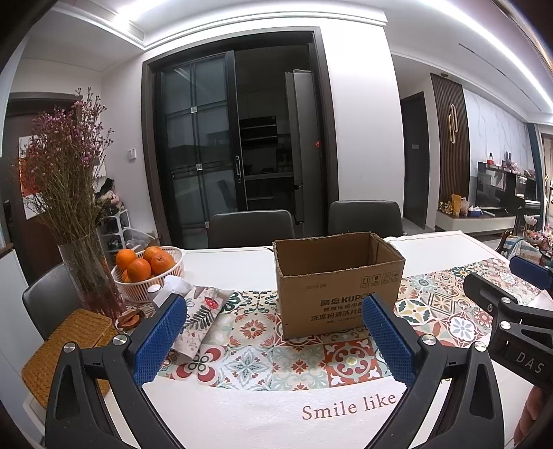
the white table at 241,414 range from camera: 23 centimeters.
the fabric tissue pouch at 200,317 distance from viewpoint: 39 centimeters.
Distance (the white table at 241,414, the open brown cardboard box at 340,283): 27 centimeters.
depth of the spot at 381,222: 92 centimeters.
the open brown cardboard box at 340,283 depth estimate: 33 centimeters.
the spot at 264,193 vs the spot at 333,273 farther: The spot at 264,193.
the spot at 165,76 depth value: 133 centimeters.
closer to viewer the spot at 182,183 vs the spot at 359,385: The spot at 359,385.
